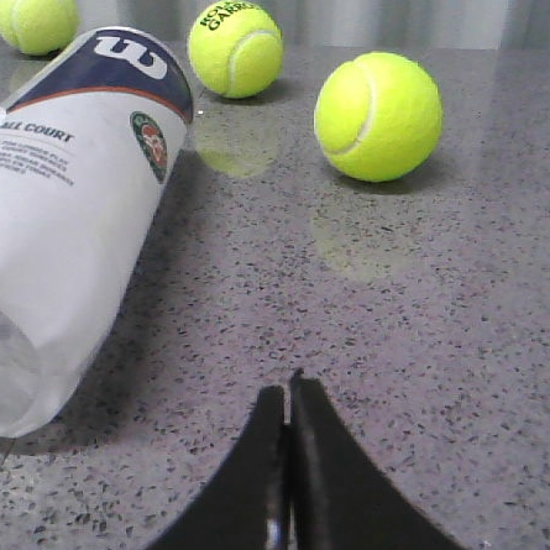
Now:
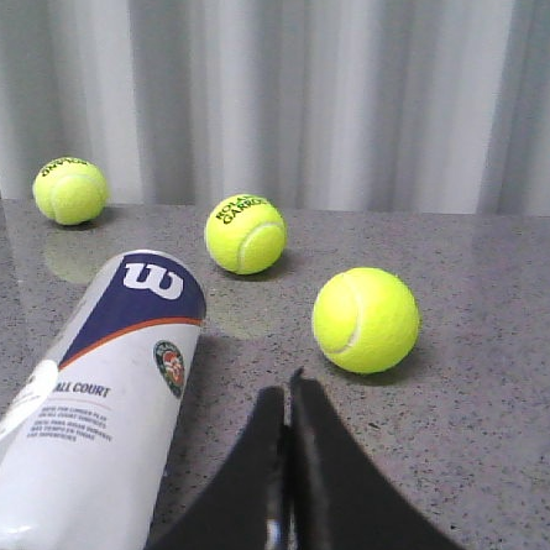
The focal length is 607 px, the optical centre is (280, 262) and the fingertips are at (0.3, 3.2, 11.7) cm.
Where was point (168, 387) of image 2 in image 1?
[148, 162]
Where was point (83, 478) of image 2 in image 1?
[33, 212]
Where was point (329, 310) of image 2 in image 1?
[335, 98]
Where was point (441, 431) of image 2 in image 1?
[467, 234]
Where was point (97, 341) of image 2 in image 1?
[58, 93]
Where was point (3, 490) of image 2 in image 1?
out of view
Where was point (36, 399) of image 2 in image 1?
out of view
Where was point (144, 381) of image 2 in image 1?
[118, 144]
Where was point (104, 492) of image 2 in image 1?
[61, 233]
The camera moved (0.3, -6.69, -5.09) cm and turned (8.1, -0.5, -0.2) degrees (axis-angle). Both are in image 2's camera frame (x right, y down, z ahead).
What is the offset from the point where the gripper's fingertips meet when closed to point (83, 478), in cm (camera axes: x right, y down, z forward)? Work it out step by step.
Match in image 1: (33, 212)
Lens distortion: small
With the camera's turn undone = (33, 212) rotated by (-8.1, 0.5, 0.2) degrees = (40, 297)
Shift in y = 297 - 478 = -181 px
Pixels from centre = 297 - 262 = 35 px
Depth = (focal length * move down - pixels from centre * move ahead) / shift = (607 * (-6.69) - 35 * (-5.09)) / (-181) = (-4060.83 - (-178.15)) / (-181) = -3882.68 / (-181) = 21.5 cm
Right of the camera = (x - centre x) * depth / focal length = (83 - 280) * 21.5 / 607 = -7.0 cm
Down from the camera = (y - centre y) * depth / focal length = (478 - 262) * 21.5 / 607 = 7.7 cm
Offset = (right, down, depth) - fingertips = (-7.0, 7.7, 21.5) - (0.3, 3.2, 11.7) = (-7.3, 4.5, 9.8) cm
Between the fingers? no
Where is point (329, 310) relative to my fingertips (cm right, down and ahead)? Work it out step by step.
Match in image 1: (335, 98)
Lens distortion: small
With the camera's turn undone = (335, 98) rotated by (-8.1, 0.5, 0.2) degrees = (339, 187)
Shift in y = 187 - 310 = -123 px
Pixels from centre = 187 - 262 = -75 px
Depth = (focal length * move down - pixels from centre * move ahead) / shift = (607 * (-6.69) - (-75) * (-5.09)) / (-123) = (-4060.83 - 381.75) / (-123) = -4442.58 / (-123) = 36.1 cm
Right of the camera = (x - centre x) * depth / focal length = (329 - 280) * 36.1 / 607 = 2.9 cm
Down from the camera = (y - centre y) * depth / focal length = (310 - 262) * 36.1 / 607 = 2.9 cm
Offset = (right, down, depth) - fingertips = (2.9, 2.9, 36.1) - (0.3, 3.2, 11.7) = (2.6, -0.3, 24.4) cm
Between the fingers? no
